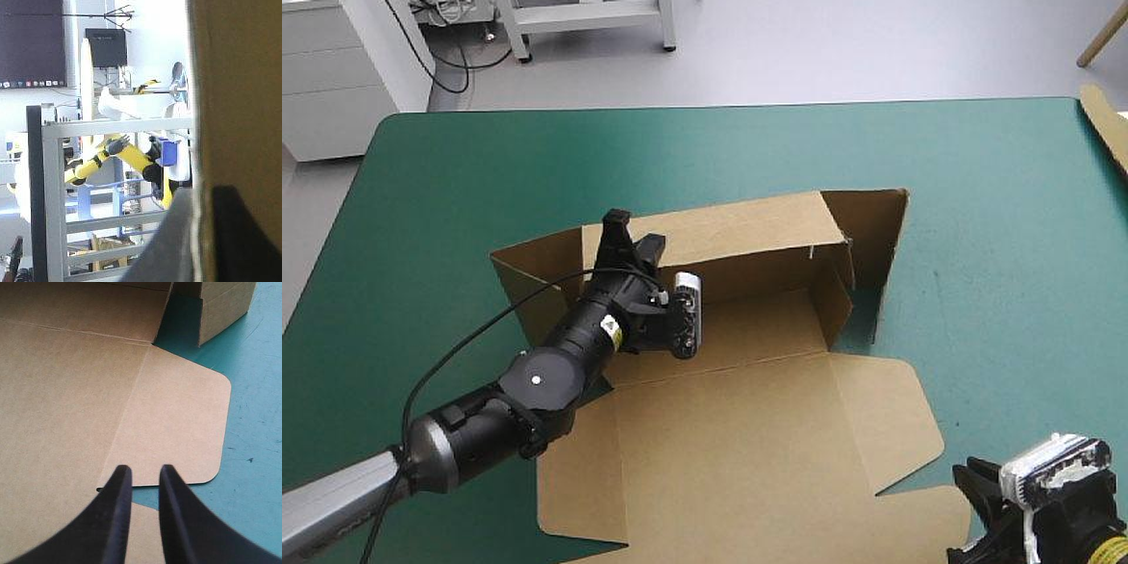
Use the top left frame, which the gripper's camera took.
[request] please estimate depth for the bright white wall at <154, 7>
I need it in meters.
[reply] about 4.249 meters
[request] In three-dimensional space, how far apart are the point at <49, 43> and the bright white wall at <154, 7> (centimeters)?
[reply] about 162.5 centimeters
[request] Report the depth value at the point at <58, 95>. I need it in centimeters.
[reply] about 548.3 centimeters
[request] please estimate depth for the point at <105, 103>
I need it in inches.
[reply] about 95.5 inches
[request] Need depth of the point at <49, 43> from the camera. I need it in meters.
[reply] about 5.413 meters
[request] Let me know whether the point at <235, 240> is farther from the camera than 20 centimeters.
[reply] no
